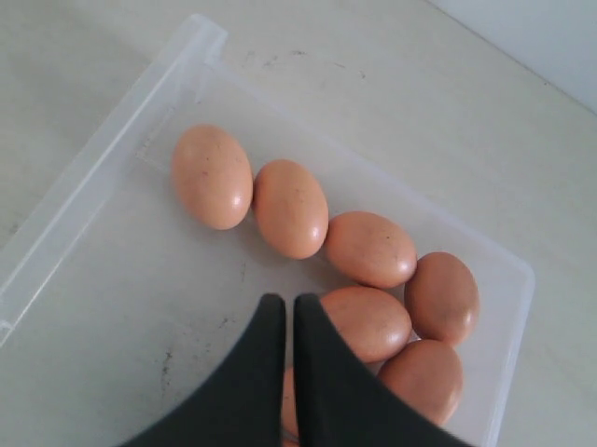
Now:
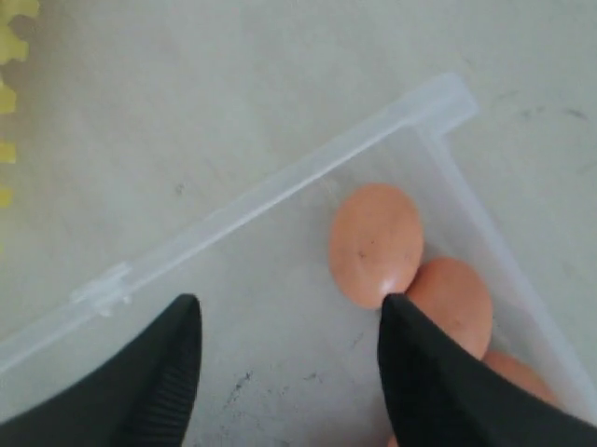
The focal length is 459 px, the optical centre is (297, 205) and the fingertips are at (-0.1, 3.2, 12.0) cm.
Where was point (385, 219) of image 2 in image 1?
[208, 140]
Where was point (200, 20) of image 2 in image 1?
out of view
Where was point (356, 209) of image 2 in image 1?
[184, 145]
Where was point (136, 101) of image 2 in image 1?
out of view
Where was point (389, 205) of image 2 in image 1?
[206, 131]
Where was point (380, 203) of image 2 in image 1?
[199, 133]
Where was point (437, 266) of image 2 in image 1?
[265, 168]
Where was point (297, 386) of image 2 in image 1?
[216, 338]
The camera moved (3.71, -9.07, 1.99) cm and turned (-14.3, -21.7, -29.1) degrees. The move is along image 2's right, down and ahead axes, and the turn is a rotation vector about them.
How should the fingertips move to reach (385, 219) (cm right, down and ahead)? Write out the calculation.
Match in image 1: (208, 140)
Lens distortion: small
Corrected for the turn = (208, 140) rotated by (14.3, 21.7, 29.1) degrees = (455, 25)
Parallax in y = 25 − 219 = -194 px
Pixels from centre = 25 − 205 = -180 px
Depth = (focal length × move down − pixels from centre × move ahead) / parallax = (459 × (-9.07) − (-180) × 1.99) / (-194) = (-4163.13 − (-358.2)) / (-194) = -3804.93 / (-194) = 19.6 cm
Right of the camera = (x − centre x) × depth / focal length = (385 − 297) × 19.6 / 459 = 3.8 cm
Down from the camera = (y − centre y) × depth / focal length = (219 − 205) × 19.6 / 459 = 0.6 cm
From the fingertips = (right, down, depth) − fingertips = (3.8, 0.6, 19.6) − (-0.1, 3.2, 12.0) = (3.9, -2.6, 7.6) cm
Between the fingers? no
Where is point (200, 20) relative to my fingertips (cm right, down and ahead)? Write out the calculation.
Match in image 1: out of view, so can't triangulate
Depth by eye ≈ 24.2 cm
Right of the camera = (x − centre x) × depth / focal length = (200 − 297) × 24.2 / 459 = -5.1 cm
Down from the camera = (y − centre y) × depth / focal length = (20 − 205) × 24.2 / 459 = -9.8 cm
From the fingertips = (right, down, depth) − fingertips = (-5.1, -9.8, 24.2) − (-0.1, 3.2, 12.0) = (-5.0, -13.0, 12.2) cm
Between the fingers? no
